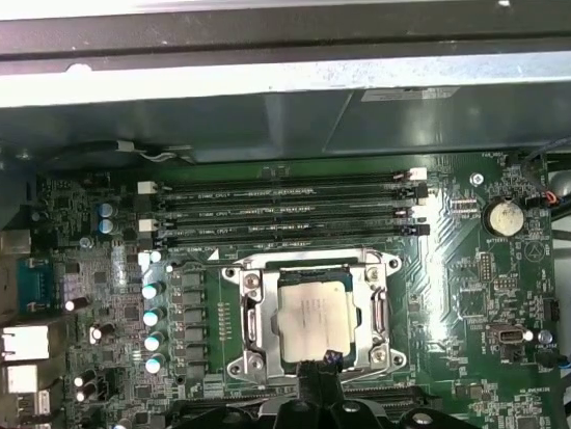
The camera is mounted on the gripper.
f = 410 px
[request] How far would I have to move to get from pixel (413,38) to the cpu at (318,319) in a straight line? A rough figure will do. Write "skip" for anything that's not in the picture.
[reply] Close to 17 centimetres.
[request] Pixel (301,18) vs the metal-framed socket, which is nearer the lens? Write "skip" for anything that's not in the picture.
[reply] Pixel (301,18) is the nearer one.
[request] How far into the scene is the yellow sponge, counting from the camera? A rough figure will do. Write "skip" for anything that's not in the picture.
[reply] skip
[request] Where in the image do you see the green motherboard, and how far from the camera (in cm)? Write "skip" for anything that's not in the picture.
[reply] (459,313), 24 centimetres
